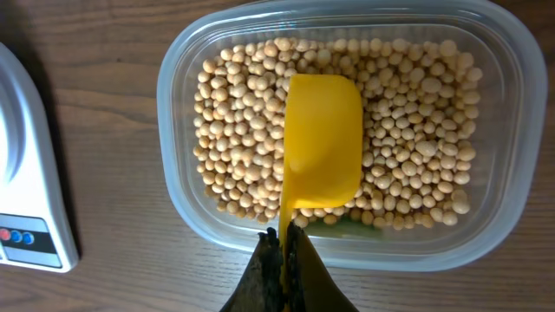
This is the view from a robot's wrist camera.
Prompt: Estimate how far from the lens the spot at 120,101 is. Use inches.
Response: About 8.8 inches.

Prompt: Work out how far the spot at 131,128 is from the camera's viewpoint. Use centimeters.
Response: About 22.8 centimeters.

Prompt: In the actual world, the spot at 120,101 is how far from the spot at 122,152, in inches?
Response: About 1.6 inches.

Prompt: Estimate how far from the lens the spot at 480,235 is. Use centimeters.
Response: About 12.1 centimeters.

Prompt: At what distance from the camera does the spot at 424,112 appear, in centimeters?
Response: About 13.6 centimeters.

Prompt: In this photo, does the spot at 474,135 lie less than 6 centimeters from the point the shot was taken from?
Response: No.

